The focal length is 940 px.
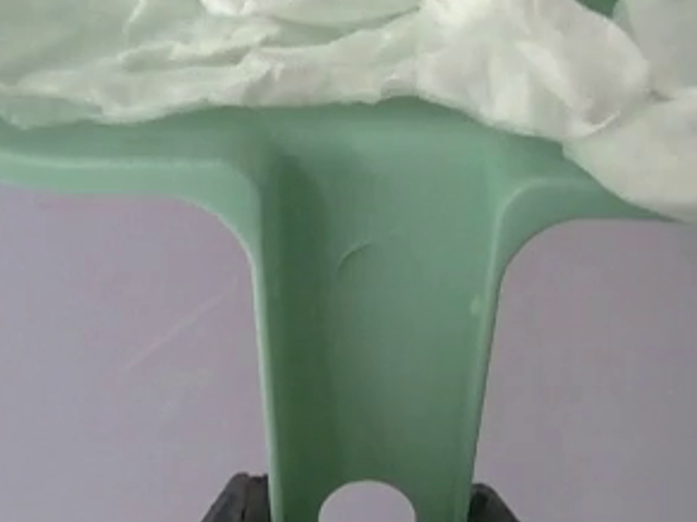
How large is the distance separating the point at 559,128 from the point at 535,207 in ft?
0.04

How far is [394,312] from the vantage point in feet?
0.36

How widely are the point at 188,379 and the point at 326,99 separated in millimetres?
327

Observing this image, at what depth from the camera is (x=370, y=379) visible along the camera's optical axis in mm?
112

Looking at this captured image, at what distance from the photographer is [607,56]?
0.281 feet

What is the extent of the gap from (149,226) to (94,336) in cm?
5.8

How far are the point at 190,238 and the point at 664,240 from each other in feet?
0.93

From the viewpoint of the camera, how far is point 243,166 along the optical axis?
9.8 cm

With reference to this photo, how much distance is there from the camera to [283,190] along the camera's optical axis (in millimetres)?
103

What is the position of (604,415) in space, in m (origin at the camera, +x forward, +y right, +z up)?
(0.493, 0.138, -0.083)

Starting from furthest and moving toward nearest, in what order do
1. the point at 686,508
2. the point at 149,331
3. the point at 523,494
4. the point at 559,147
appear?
the point at 686,508, the point at 523,494, the point at 149,331, the point at 559,147

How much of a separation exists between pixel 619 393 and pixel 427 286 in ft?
1.39

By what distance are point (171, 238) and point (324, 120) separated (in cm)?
34.0

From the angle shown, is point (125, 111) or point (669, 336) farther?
point (669, 336)

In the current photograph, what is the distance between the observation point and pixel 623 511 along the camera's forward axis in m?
0.48

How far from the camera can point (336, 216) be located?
10.5 centimetres

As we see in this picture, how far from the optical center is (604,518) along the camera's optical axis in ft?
1.55

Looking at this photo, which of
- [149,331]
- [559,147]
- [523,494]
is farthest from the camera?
[523,494]

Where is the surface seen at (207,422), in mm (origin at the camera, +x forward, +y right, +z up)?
(409, -61, -71)

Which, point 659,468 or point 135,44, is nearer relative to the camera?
point 135,44

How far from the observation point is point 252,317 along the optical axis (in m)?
0.43

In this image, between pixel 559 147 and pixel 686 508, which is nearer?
pixel 559 147

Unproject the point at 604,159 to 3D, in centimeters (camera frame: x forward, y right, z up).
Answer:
(9.4, 2.6, 1.0)
